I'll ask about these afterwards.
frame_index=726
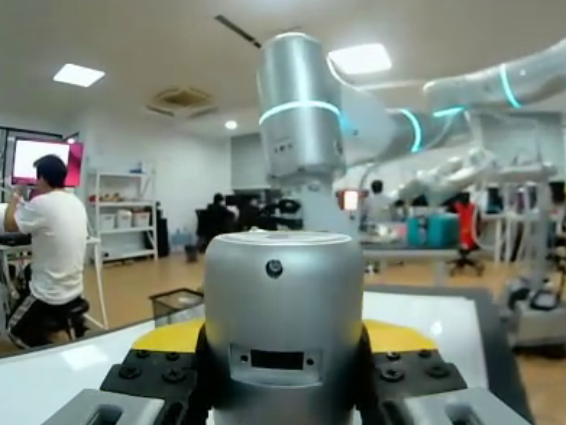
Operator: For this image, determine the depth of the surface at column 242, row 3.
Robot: Approximately 210 cm.
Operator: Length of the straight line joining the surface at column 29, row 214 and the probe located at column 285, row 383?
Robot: They're about 169 cm apart.
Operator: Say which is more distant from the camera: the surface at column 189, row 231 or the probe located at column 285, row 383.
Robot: The surface at column 189, row 231, I'd say.
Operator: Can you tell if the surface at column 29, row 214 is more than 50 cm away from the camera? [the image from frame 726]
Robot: Yep.
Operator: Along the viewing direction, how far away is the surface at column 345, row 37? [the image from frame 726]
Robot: The depth is 267 cm.
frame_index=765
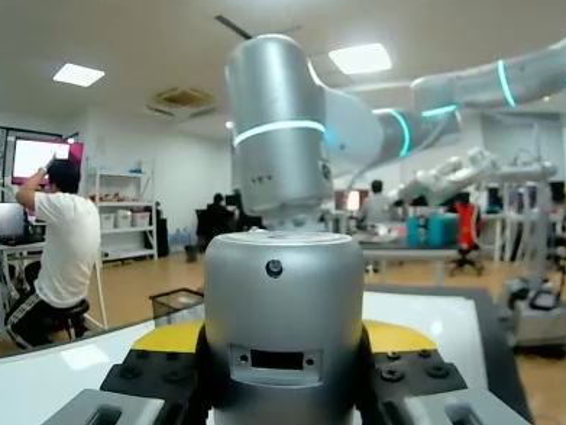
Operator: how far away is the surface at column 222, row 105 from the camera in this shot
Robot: 471 cm or so.
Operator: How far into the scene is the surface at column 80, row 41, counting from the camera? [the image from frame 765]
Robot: Maybe 227 cm.
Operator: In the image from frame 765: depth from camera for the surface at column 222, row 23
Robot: 237 cm.
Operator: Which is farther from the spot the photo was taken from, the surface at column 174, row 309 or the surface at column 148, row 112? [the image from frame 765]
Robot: That would be the surface at column 148, row 112.
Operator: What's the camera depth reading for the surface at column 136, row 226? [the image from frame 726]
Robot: I'd estimate 472 cm.
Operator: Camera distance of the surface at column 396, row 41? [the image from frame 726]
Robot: Roughly 266 cm.
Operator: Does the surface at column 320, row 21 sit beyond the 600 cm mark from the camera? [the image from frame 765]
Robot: Nope.
